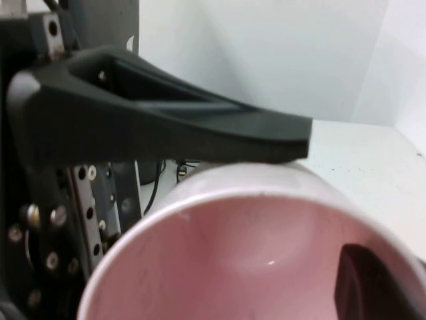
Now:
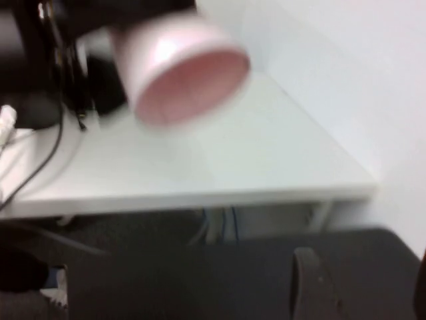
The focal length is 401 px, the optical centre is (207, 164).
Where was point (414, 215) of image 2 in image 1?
out of view
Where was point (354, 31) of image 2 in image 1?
out of view
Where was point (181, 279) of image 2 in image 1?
out of view
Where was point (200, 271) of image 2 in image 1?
out of view
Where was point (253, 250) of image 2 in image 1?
out of view
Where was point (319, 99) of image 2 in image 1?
out of view
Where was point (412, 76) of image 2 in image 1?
out of view
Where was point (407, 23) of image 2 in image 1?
out of view
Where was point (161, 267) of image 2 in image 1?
out of view
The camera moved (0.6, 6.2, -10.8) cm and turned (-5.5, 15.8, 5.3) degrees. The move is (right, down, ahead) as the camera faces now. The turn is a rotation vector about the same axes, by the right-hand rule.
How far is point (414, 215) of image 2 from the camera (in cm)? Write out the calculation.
Same point in image 1: out of view, so can't triangulate
Depth by eye ~ 74.0 cm
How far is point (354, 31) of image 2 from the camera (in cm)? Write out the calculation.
Same point in image 1: out of view, so can't triangulate
Depth by eye ~ 87.2 cm
